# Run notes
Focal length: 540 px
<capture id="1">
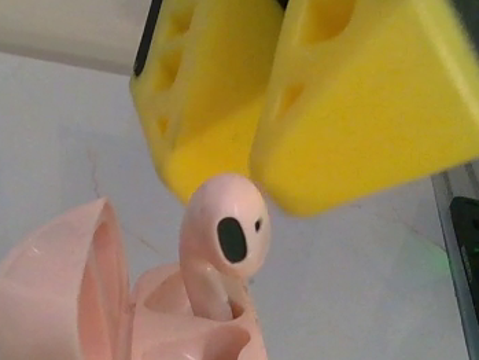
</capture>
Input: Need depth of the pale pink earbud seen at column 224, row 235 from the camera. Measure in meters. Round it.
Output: 0.08m
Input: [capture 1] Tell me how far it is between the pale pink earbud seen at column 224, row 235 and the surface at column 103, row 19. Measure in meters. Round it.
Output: 0.69m
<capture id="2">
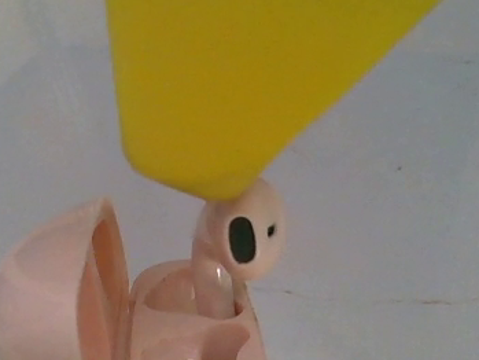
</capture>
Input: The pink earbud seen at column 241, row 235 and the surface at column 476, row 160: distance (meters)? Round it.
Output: 0.33m
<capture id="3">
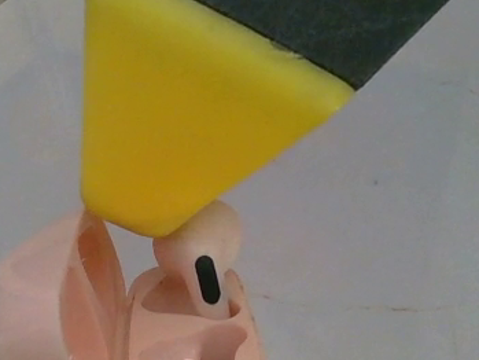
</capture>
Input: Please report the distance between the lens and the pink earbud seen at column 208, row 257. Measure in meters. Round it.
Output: 0.08m
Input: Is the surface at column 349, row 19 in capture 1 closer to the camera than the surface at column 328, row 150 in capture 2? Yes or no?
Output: yes
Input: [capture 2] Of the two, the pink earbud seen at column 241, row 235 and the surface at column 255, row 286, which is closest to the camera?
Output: the pink earbud seen at column 241, row 235
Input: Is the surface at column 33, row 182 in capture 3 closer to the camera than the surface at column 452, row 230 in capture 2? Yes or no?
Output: no
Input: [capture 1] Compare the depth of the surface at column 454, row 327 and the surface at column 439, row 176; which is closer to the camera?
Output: the surface at column 454, row 327
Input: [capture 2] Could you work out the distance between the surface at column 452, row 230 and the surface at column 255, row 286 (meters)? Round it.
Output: 0.12m
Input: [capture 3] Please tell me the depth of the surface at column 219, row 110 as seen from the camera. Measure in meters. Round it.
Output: 0.07m
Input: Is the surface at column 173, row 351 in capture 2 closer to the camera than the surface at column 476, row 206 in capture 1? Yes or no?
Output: yes
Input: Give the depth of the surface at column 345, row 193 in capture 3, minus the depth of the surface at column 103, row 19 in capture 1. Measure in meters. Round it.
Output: -0.33m
